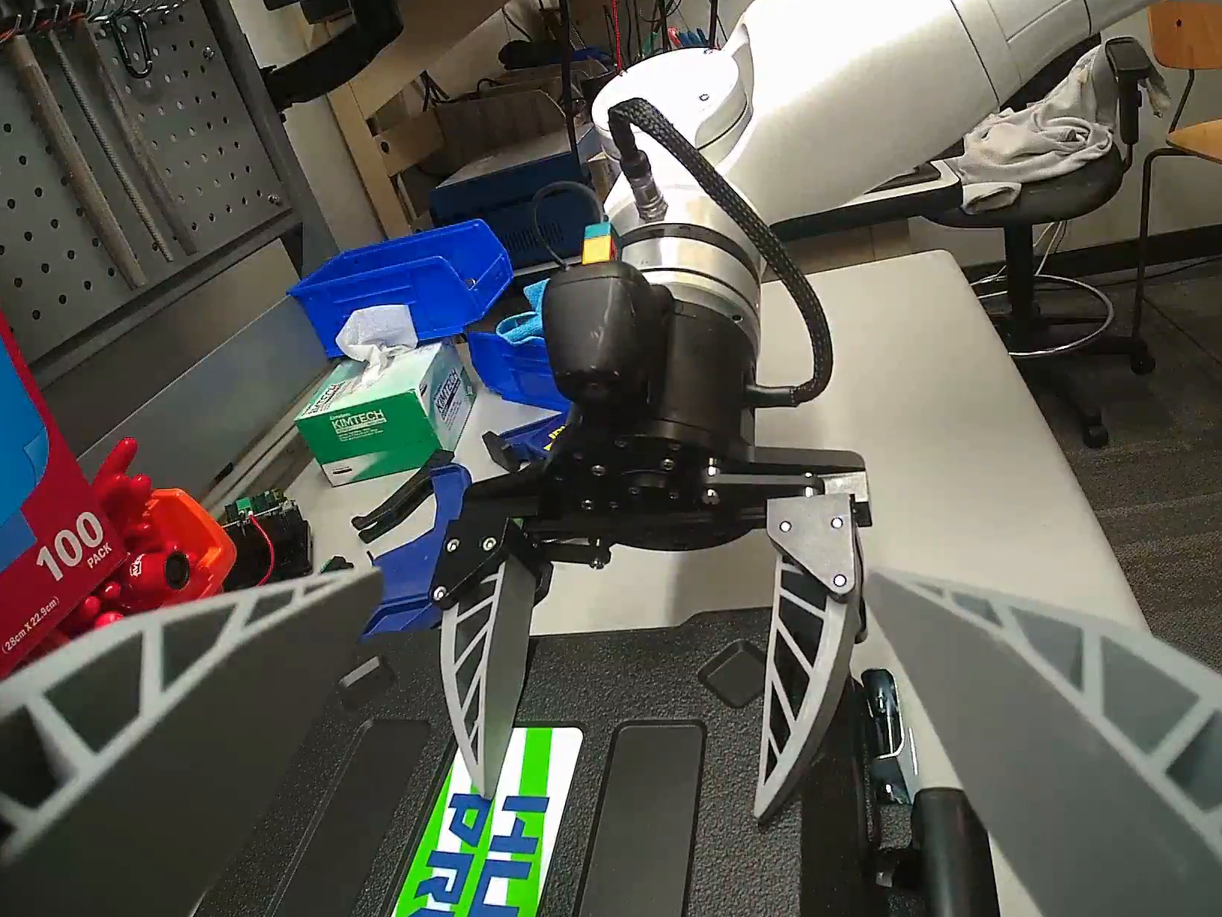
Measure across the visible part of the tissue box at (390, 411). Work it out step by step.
Actual size ≈ 16.3 cm
Endpoints: (297, 431), (475, 393)
Apparent size = √((475 - 297)² + (431 - 393)²) = 182 px
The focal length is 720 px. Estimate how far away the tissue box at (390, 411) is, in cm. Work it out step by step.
Distance = focal length · actual size / apparent size = 720 · 16.3 / 182 = 64.5 cm
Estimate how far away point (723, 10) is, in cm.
214.8
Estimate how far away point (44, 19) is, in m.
0.453
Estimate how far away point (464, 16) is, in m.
0.893
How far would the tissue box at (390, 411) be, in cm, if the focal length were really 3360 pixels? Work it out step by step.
Distance = focal length · actual size / apparent size = 3360 · 16.3 / 182 = 300.9 cm
